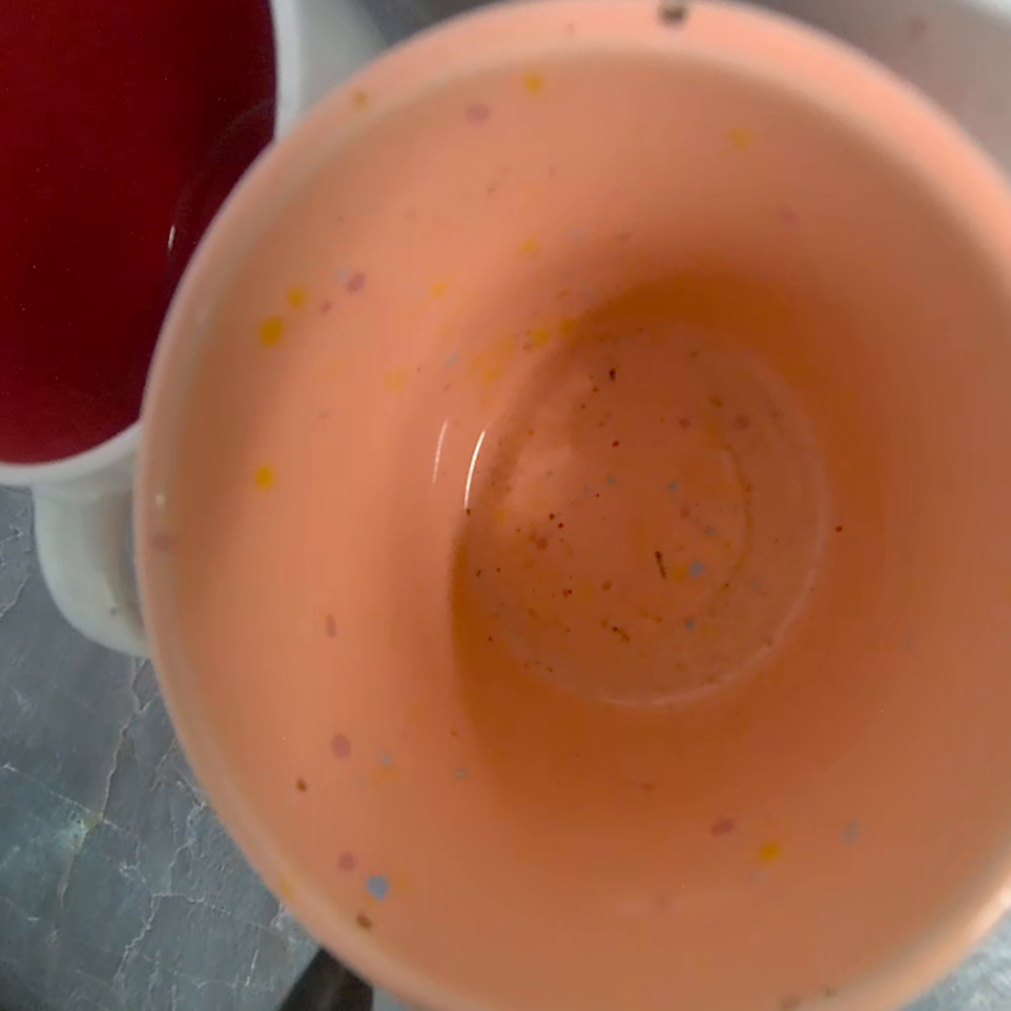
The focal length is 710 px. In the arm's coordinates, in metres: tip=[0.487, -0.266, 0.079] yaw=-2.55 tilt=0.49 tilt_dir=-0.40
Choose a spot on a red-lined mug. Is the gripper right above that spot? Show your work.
Red-lined mug: at (29, 186)
Spot straight below the gripper: (585, 771)
Error right in the picture ≈ -0.087 m
Error up in the picture ≈ 0.108 m
Picture right, in the arm's axes = (cos(yaw), sin(yaw)) = (cos(-2.55), sin(-2.55)) = (-0.830, -0.558)
Picture up, in the arm's axes = (-sin(yaw), cos(yaw)) = (0.558, -0.830)
Move = error right × picture right + error up × picture up = -0.087 × (-0.830, -0.558) + 0.108 × (0.558, -0.830) = (0.132, -0.041) m
New position = tip + move = (0.487, -0.266) + (0.132, -0.041) = (0.619, -0.307) m
Distance to move = √(0.132² + (-0.041)²) = 0.138 m
Lined up (within 0.02 m)? 0.138 ≥ 0.02, so no
